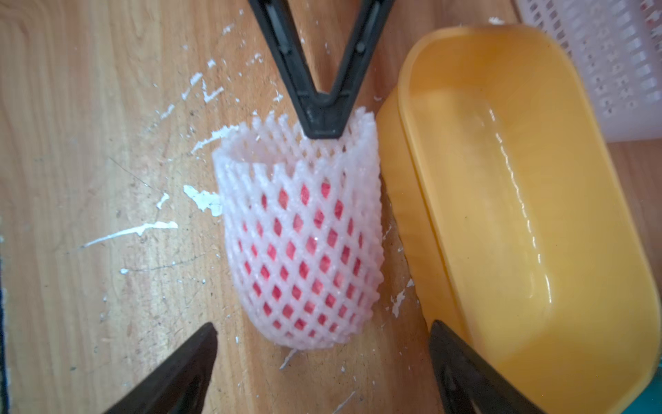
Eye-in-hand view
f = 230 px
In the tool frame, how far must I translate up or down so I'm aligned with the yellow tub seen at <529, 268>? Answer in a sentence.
It's 6.4 centimetres down.
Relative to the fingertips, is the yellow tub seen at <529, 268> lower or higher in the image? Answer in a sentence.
In the image, the yellow tub seen at <529, 268> appears higher than the fingertips.
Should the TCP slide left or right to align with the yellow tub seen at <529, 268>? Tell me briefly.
Right, I think.
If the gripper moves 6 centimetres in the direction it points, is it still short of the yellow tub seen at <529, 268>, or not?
Yes
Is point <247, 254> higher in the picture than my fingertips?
Yes.
